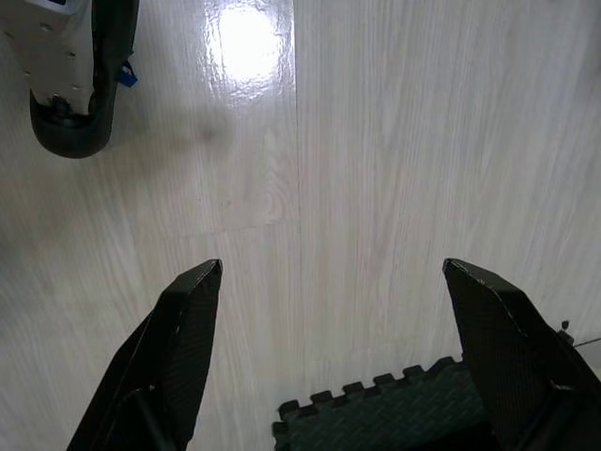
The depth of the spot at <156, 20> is 0.34 metres.
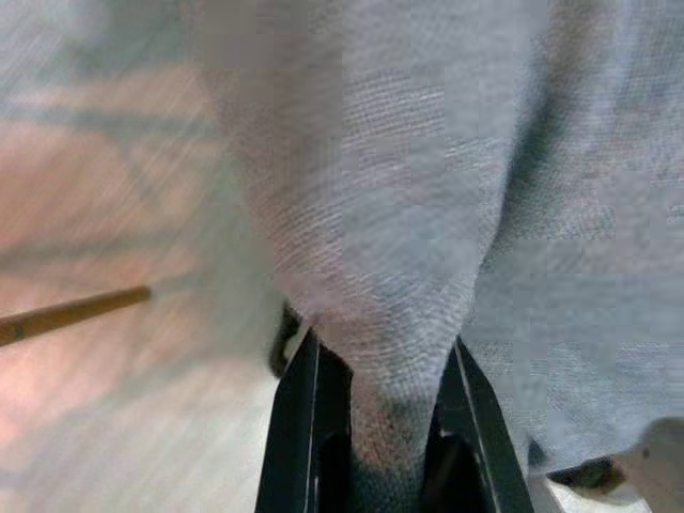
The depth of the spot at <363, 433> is 0.06 metres.
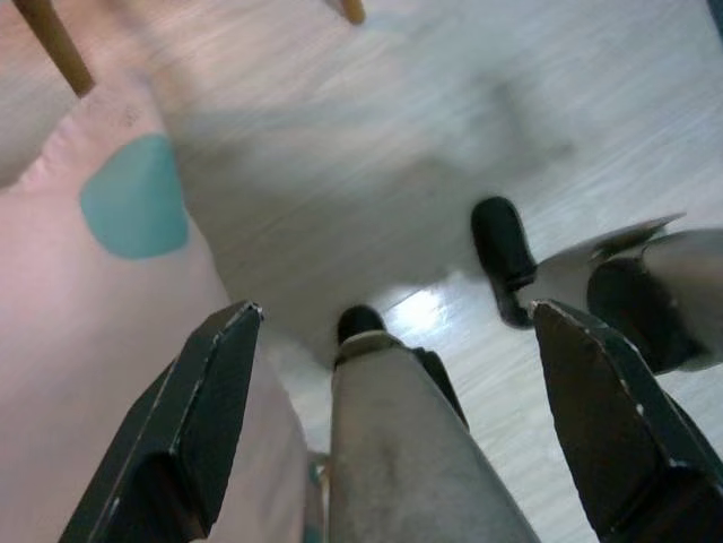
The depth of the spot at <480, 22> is 0.63 metres.
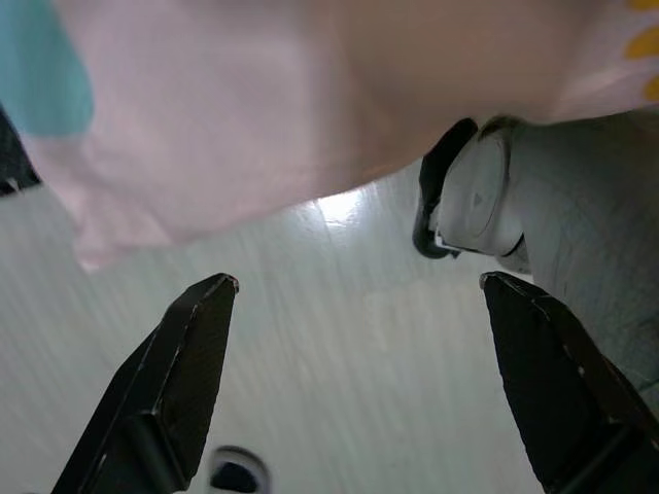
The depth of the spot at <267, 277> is 0.68 metres.
